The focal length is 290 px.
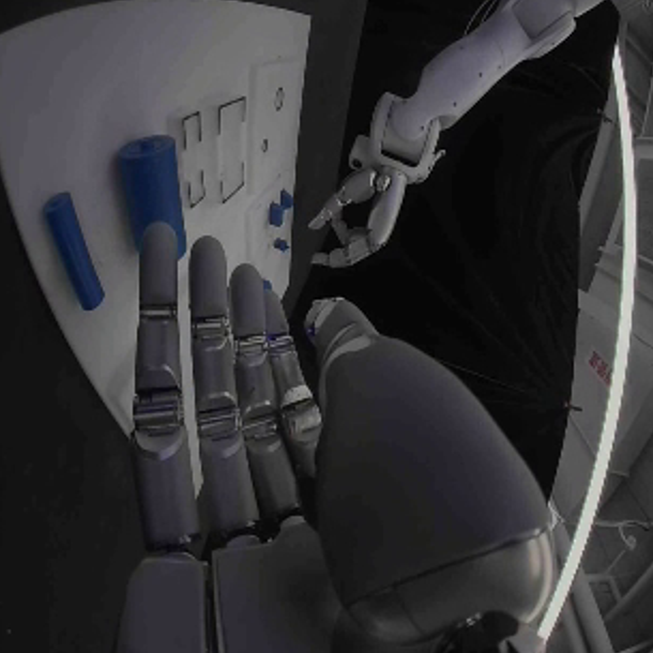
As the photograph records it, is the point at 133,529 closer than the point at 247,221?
Yes

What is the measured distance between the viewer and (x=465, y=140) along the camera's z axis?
2.999 feet

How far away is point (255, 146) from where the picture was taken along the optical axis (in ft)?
0.945

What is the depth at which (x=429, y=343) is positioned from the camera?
3.110 ft

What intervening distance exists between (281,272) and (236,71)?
0.324 metres

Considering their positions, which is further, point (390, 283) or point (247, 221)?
point (390, 283)

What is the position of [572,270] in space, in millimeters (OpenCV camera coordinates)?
(998, -199, 900)

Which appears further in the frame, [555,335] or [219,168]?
[555,335]

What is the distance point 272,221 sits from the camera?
1.242 ft

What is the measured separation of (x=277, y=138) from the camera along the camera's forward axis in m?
0.334

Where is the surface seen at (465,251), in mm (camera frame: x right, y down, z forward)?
(479, -215, 916)

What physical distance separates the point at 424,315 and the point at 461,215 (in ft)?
1.049

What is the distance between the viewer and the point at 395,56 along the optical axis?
75.2cm

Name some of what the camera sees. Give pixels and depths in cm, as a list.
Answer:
- thick cylinder (150, 185): 14.1 cm

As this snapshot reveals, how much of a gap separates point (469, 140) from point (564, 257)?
541 millimetres

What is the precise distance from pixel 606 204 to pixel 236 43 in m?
3.422

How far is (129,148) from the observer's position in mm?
129

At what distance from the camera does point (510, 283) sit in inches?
35.56
